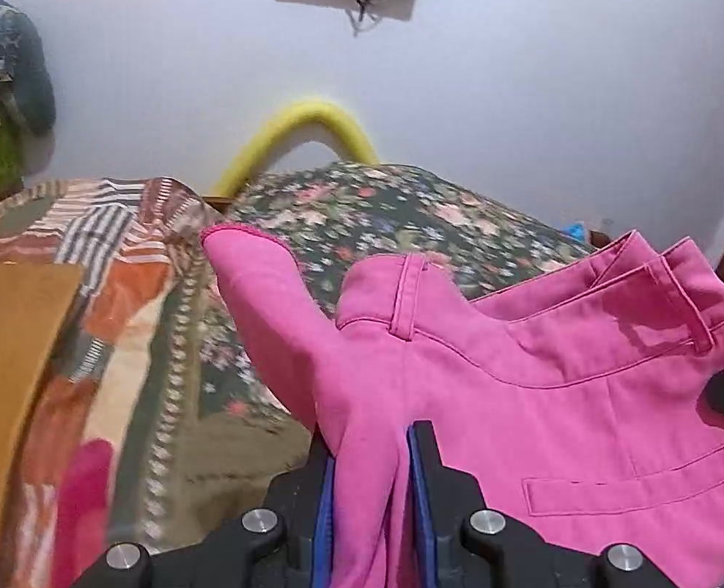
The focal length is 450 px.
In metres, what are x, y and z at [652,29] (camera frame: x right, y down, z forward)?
(1.091, -1.038, 1.234)

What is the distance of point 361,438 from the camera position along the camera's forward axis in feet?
0.355

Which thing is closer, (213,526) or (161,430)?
(213,526)

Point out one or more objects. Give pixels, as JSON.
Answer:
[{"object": "pink pants", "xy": [520, 430]}]

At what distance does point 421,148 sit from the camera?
1.467 m

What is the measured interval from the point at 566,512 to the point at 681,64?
1991mm

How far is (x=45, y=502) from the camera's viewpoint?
32.7 cm

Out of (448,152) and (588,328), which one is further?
(448,152)

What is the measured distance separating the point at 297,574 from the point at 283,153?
1427mm

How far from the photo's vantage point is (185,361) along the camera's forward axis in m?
0.445

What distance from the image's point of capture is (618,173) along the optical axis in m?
1.610

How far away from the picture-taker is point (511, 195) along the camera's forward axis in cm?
162.6

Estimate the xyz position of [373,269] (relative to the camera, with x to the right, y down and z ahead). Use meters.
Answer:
(0.005, -0.010, 0.190)

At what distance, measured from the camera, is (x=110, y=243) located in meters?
0.693

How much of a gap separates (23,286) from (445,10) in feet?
4.334

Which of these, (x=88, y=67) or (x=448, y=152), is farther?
(x=448, y=152)

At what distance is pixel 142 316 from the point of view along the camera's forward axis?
52.4cm

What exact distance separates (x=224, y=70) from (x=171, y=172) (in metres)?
0.382
